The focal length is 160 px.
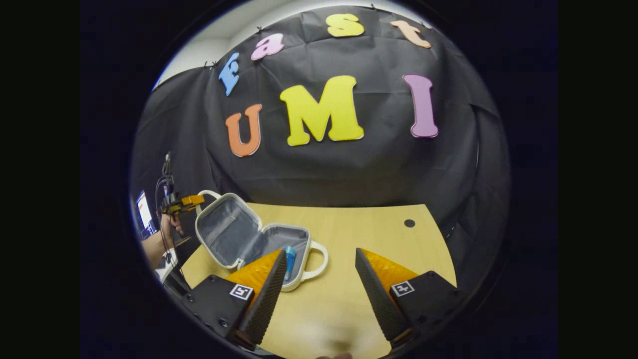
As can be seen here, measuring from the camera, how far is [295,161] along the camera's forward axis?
840 millimetres

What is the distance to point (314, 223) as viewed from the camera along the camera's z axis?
0.764m

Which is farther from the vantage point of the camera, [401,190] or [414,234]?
[401,190]

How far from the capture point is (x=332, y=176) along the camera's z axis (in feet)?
2.662

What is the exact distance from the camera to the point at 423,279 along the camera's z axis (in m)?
0.073

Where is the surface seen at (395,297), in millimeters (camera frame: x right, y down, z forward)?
(45, 66, 67)

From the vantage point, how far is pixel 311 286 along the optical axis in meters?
0.435

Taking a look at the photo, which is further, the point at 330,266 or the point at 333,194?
the point at 333,194

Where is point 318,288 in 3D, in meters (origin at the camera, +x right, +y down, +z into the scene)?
(0.008, 0.327, 0.425)

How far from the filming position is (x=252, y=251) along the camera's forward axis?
0.516 meters

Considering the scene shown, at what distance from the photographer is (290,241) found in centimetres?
61.2

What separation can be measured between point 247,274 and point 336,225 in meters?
0.649

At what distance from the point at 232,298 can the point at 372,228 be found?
2.191 feet

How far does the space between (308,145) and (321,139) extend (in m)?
0.078

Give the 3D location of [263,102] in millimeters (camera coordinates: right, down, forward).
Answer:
(-288, -579, 748)

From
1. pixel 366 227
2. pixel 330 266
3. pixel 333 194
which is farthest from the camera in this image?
pixel 333 194

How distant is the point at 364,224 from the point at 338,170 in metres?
0.317

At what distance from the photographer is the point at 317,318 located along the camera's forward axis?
32.0 cm

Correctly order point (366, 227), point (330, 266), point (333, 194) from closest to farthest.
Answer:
point (330, 266)
point (366, 227)
point (333, 194)

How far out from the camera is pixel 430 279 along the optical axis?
0.235 feet

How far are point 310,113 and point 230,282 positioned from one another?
0.806 m

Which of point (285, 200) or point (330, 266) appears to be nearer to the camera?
point (330, 266)

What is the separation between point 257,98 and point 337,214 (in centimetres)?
86.0
